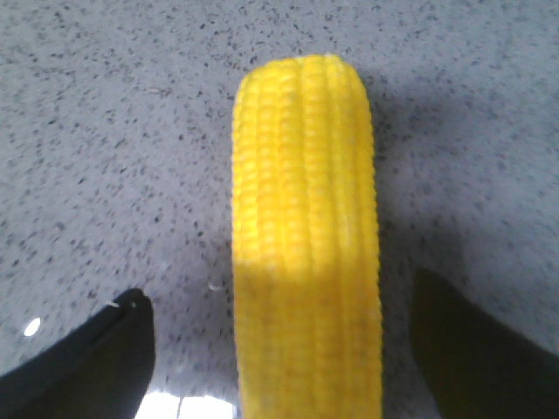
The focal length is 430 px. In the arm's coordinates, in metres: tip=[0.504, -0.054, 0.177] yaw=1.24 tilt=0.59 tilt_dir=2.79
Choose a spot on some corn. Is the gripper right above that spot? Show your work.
Corn: at (307, 236)
Going straight down, the gripper lands at: (287, 316)
Offset right in the image ≈ 0.007 m
Offset up in the image ≈ 0.023 m
Image right, in the arm's axes = (cos(yaw), sin(yaw)) = (cos(1.24), sin(1.24)) = (0.325, 0.946)
Image up, in the arm's axes = (-sin(yaw), cos(yaw)) = (-0.946, 0.325)
Move = offset right * image right + offset up * image up = 0.007 * (0.325, 0.946) + 0.023 * (-0.946, 0.325) = (-0.019, 0.014) m
Target = tip + move = (0.504, -0.054) + (-0.019, 0.014) = (0.485, -0.040) m
Distance to move = sqrt((-0.019)^2 + 0.014^2) = 0.024 m
Lined up (within 0.02 m)? 0.024 >= 0.02, so no
